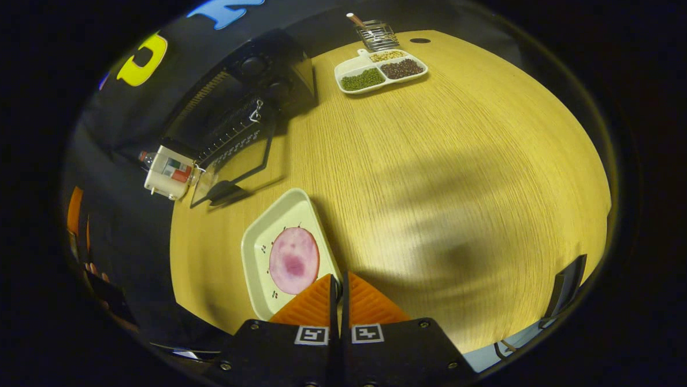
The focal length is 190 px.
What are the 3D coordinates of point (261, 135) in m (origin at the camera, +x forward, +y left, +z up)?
(0.276, 0.137, 0.112)

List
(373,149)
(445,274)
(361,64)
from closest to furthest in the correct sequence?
(445,274)
(373,149)
(361,64)

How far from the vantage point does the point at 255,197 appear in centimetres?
27.5

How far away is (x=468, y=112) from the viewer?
166mm

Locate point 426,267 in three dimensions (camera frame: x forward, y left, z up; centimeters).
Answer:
(14.1, -7.4, -7.4)

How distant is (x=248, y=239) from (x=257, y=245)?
0.016 m

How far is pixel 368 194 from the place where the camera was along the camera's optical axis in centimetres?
19.2

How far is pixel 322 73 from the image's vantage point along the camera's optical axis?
0.338m

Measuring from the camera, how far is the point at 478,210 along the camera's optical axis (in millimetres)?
136

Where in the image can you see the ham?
(293,260)

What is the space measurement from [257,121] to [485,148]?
1.040 ft

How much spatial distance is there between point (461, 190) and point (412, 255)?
0.271 ft

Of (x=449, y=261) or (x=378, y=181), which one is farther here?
(x=378, y=181)

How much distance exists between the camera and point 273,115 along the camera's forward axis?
271mm

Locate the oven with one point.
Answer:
[242,102]

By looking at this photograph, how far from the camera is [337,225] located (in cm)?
19.5

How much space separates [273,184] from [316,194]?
0.088 metres

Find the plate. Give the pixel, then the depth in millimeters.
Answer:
(256, 247), 223 millimeters

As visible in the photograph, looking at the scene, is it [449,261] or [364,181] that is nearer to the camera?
[449,261]

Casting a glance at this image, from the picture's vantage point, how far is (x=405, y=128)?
0.650 ft
